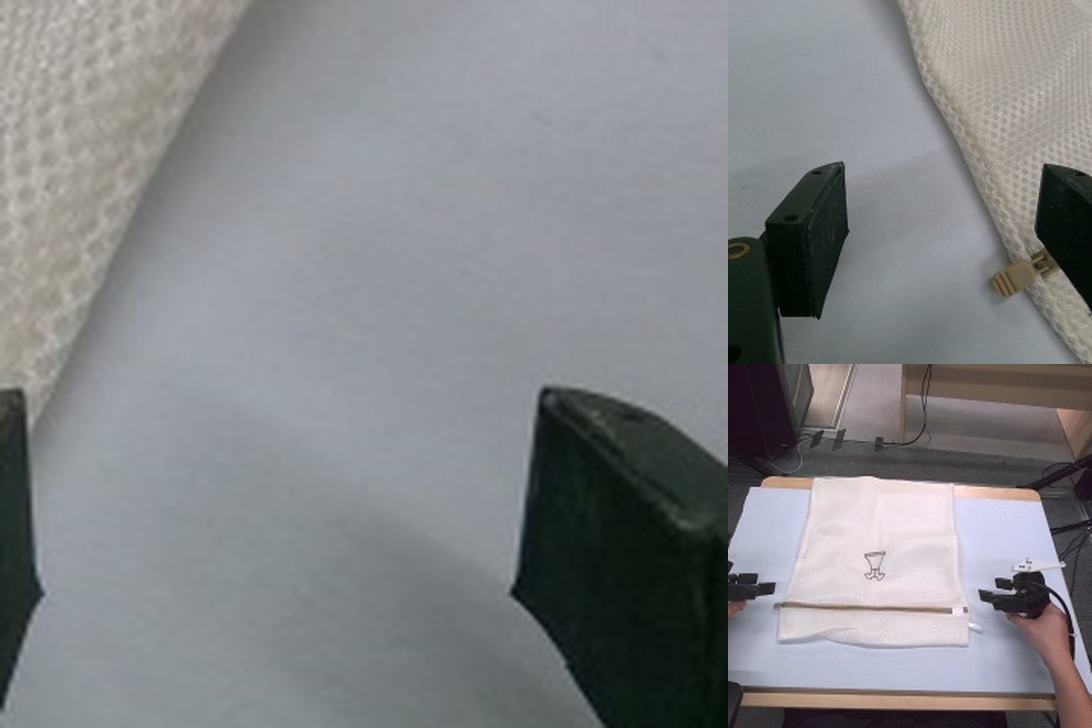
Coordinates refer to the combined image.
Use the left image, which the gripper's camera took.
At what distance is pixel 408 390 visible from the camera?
148 millimetres

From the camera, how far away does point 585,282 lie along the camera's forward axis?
15.6 cm

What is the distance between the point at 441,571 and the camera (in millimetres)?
133

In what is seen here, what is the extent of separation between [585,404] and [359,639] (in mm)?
51

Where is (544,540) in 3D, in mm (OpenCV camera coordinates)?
(17, 17, 96)

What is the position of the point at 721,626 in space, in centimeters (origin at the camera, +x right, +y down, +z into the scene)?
(2.5, 1.9, 7.2)

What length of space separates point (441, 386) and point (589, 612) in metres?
0.063

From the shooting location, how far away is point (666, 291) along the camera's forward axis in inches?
6.07

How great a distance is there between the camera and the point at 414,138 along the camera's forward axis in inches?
6.85

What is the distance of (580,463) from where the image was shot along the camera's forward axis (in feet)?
0.295

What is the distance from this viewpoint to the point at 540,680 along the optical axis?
0.125 m

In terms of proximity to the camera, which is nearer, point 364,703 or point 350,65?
point 364,703

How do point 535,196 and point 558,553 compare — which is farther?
point 535,196

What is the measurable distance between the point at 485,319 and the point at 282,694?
6.4cm

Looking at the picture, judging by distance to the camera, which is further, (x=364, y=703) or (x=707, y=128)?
(x=707, y=128)

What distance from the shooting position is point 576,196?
16.5cm

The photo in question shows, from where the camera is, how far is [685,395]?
5.69 inches

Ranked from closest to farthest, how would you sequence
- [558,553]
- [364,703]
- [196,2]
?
1. [558,553]
2. [364,703]
3. [196,2]

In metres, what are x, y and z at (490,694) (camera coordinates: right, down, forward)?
(0.016, 0.042, 0.124)

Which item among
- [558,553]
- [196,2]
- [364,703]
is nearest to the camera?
[558,553]

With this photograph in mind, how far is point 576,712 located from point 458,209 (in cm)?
8.1

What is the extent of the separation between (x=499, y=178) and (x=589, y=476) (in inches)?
3.52
